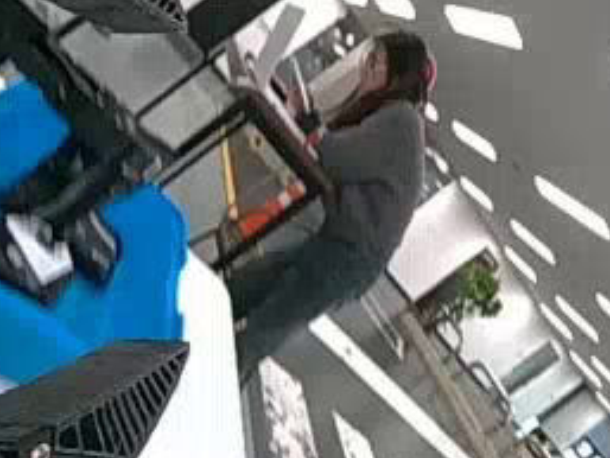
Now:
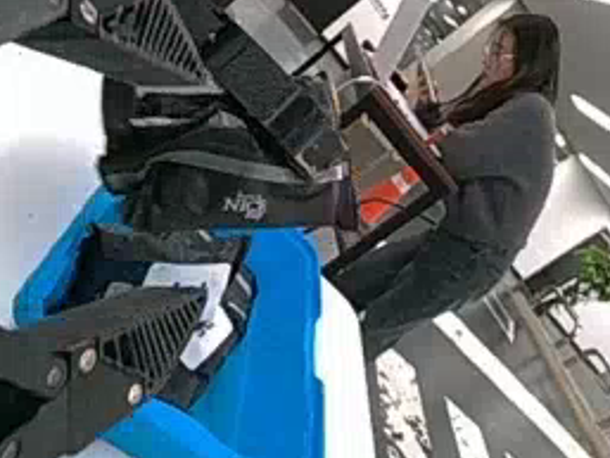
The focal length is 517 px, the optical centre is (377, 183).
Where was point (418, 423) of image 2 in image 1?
[305, 437]
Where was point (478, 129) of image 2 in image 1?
[354, 133]
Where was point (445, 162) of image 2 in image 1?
[322, 164]
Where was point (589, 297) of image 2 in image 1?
[473, 313]
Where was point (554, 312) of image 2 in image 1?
[441, 329]
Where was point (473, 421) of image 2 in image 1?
[362, 434]
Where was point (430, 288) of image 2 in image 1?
[311, 289]
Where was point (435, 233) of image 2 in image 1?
[315, 237]
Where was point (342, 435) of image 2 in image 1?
[207, 386]
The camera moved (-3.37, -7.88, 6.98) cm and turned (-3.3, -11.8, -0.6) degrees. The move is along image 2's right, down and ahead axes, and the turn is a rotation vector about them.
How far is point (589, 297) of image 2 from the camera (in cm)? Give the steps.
Match in image 1: (473, 313)
Lens distortion: small
With the camera's turn undone = (473, 313) rotated by (3.3, 11.8, 0.6) degrees = (586, 290)
Shift in y = 290 - 297 = -7 px, too small to triangulate
Depth ≈ 723.4 cm
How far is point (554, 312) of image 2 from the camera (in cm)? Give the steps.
Match in image 1: (441, 329)
Lens distortion: small
With the camera's turn undone = (441, 329) rotated by (3.3, 11.8, 0.6) degrees = (550, 305)
Shift in y = 305 - 312 = -7 px, too small to triangulate
Depth ≈ 728.7 cm
